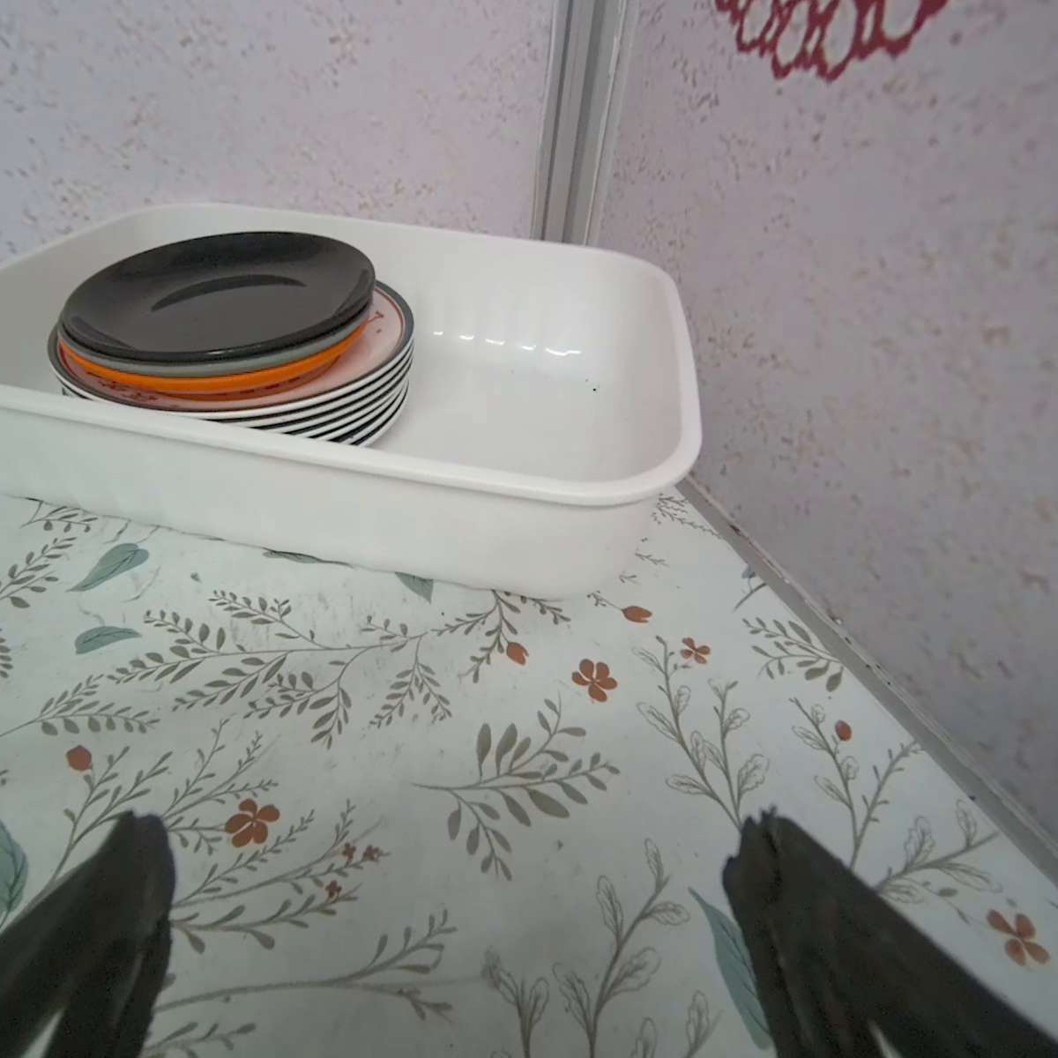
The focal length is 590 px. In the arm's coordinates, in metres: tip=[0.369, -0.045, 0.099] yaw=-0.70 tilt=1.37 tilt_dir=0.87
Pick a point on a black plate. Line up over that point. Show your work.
Black plate: pixel (222, 294)
Where the gripper would land: (453, 1025)
Offset right in the picture ~ -0.129 m
Offset up in the picture ~ 0.279 m
Picture right, in the arm's axes = (cos(yaw), sin(yaw)) = (cos(-0.70), sin(-0.70)) = (0.765, -0.644)
Picture up, in the arm's axes = (-sin(yaw), cos(yaw)) = (0.644, 0.765)
Move = offset right * picture right + offset up * picture up = -0.129 * (0.765, -0.644) + 0.279 * (0.644, 0.765) = (0.081, 0.297) m
New position = tip + move = (0.369, -0.045) + (0.081, 0.297) = (0.450, 0.252) m
Distance to move = sqrt(0.081**2 + 0.297**2) = 0.308 m
Lined up before the move (within 0.02 m)? 0.308 >= 0.02, so no
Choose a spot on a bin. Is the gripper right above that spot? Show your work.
Bin: pixel (359, 512)
Where the gripper would land: (453, 1025)
Offset right in the picture ~ -0.038 m
Offset up in the picture ~ 0.135 m
Picture right, in the arm's axes = (cos(yaw), sin(yaw)) = (cos(-0.70), sin(-0.70)) = (0.765, -0.644)
Picture up, in the arm's axes = (-sin(yaw), cos(yaw)) = (0.644, 0.765)
Move = offset right * picture right + offset up * picture up = -0.038 * (0.765, -0.644) + 0.135 * (0.644, 0.765) = (0.058, 0.128) m
New position = tip + move = (0.369, -0.045) + (0.058, 0.128) = (0.427, 0.083) m
Distance to move = sqrt(0.058**2 + 0.128**2) = 0.141 m
Lined up (within 0.02 m)? 0.141 >= 0.02, so no
